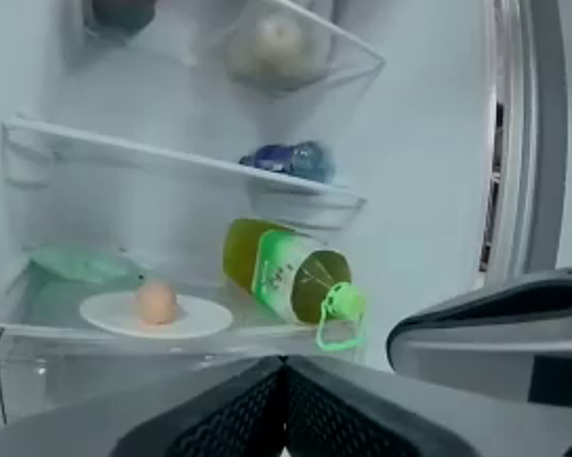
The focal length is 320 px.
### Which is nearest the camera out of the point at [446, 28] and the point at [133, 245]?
The point at [446, 28]

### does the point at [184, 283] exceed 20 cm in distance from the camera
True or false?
True

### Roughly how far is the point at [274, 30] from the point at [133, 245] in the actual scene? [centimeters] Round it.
43 cm

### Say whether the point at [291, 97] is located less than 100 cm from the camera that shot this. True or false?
True

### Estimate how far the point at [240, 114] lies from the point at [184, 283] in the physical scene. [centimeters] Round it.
34 cm

